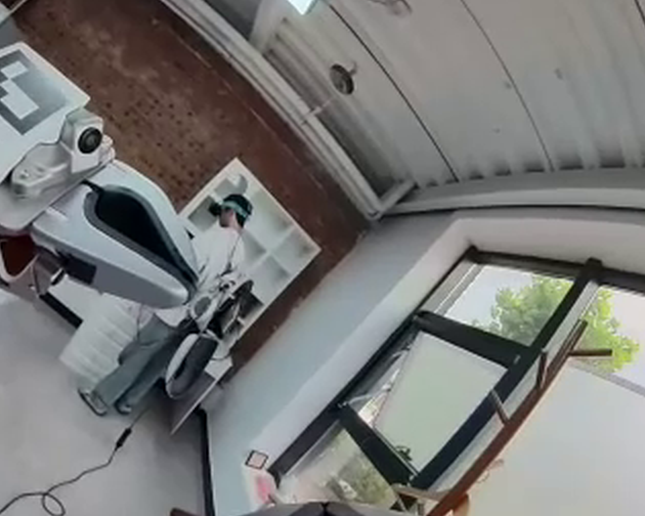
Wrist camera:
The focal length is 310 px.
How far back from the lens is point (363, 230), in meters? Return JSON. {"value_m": 3.19}
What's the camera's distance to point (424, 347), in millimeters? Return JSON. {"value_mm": 1995}
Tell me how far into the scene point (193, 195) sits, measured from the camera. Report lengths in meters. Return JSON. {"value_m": 2.62}
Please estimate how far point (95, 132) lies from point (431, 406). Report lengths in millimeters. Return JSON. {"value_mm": 1882}
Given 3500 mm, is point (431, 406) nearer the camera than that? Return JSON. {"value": true}
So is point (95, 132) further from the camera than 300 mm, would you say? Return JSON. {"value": false}
